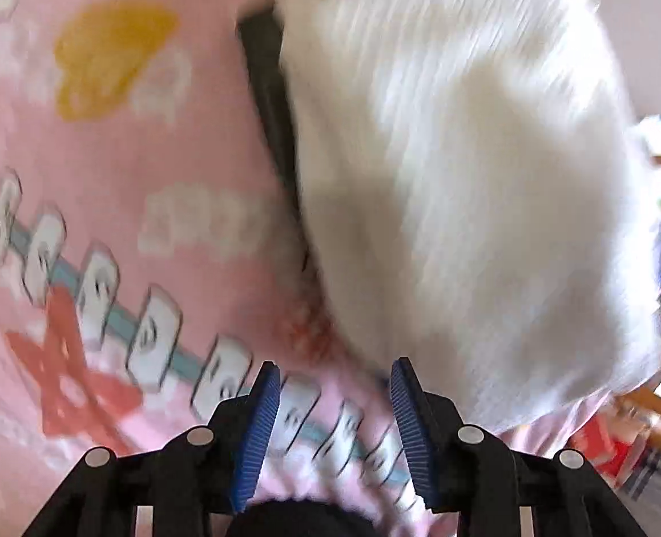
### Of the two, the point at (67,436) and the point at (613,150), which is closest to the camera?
From the camera's viewpoint, the closer of the point at (67,436) and the point at (613,150) is the point at (613,150).

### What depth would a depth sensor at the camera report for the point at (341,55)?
The camera sees the point at (341,55) at a depth of 175 mm.

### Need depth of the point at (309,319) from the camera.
The estimated depth of the point at (309,319) from the camera is 267 mm.

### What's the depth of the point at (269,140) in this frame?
Looking through the camera, the point at (269,140) is about 241 mm away.

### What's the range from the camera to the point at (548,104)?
From the lens, the point at (548,104) is about 171 mm away.

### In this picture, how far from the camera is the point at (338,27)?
The point at (338,27) is at a depth of 167 mm.

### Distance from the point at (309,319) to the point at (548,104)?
The distance separating the point at (548,104) and the point at (309,319) is roughly 230 mm.

